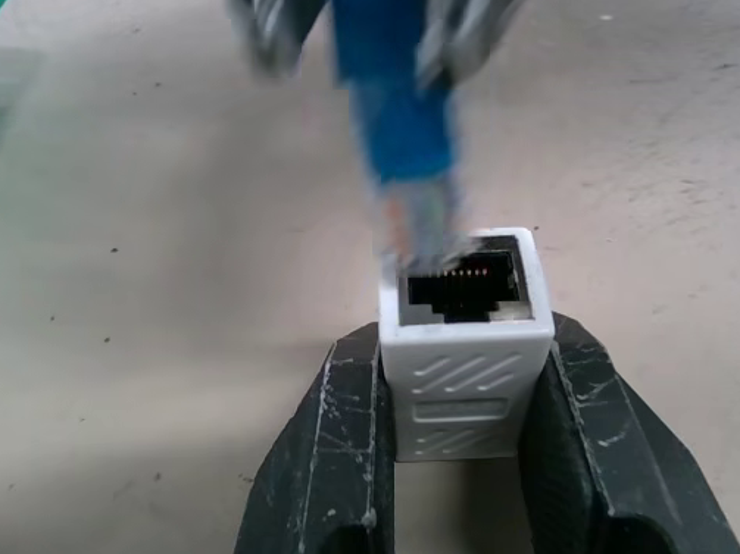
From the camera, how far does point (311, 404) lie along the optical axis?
0.069 meters

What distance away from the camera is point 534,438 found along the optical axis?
0.243 ft

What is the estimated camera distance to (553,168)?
0.130 meters

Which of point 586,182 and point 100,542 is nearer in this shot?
point 100,542

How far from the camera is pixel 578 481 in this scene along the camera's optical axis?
59 mm

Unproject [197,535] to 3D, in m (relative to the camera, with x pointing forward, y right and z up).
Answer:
(0.086, -0.026, -0.039)

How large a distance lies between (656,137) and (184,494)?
0.411ft

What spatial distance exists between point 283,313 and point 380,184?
0.155ft

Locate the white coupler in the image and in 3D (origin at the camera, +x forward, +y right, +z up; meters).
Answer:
[465,343], at (0.069, 0.012, -0.008)

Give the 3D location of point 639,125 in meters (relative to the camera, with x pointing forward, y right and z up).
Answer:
(0.137, 0.065, 0.036)

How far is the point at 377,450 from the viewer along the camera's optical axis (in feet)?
0.208

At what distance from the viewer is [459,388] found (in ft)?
0.245

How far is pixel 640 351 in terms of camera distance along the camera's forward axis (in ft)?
0.325

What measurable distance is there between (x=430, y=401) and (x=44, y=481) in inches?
2.53

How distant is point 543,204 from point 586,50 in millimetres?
61

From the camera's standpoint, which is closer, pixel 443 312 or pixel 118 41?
pixel 443 312

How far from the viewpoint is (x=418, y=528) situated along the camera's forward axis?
0.276 ft

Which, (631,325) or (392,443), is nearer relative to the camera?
(392,443)
